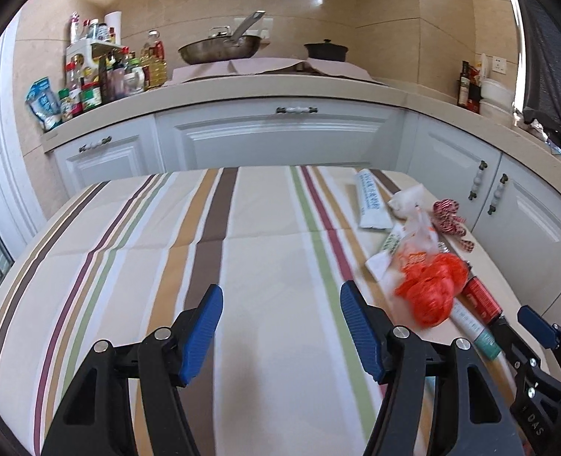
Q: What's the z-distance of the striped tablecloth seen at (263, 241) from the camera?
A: approx. 253 mm
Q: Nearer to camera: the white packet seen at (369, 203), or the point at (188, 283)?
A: the point at (188, 283)
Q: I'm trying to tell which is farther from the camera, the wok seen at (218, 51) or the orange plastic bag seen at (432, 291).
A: the wok
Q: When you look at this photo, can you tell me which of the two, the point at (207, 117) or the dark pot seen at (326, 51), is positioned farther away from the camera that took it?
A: the dark pot seen at (326, 51)
